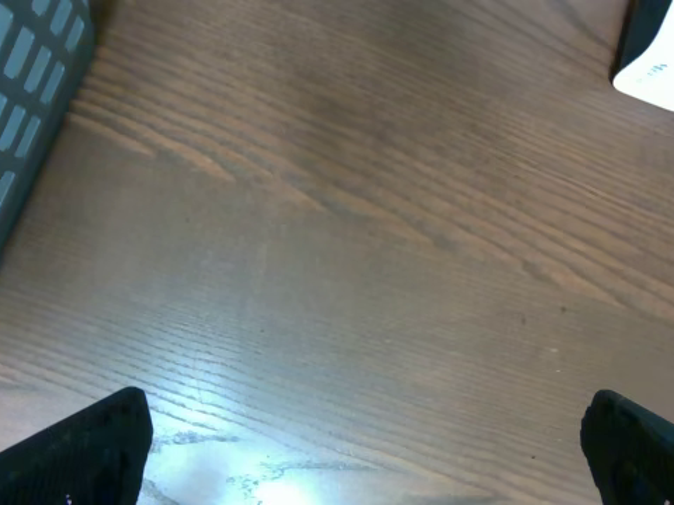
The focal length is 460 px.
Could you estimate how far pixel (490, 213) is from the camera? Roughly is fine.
around 37 cm
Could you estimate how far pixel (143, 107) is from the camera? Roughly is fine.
around 35 cm
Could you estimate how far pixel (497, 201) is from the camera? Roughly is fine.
around 37 cm
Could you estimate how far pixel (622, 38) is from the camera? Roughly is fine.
around 39 cm
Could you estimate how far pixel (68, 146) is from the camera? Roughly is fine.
around 34 cm
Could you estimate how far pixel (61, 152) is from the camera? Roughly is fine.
around 34 cm
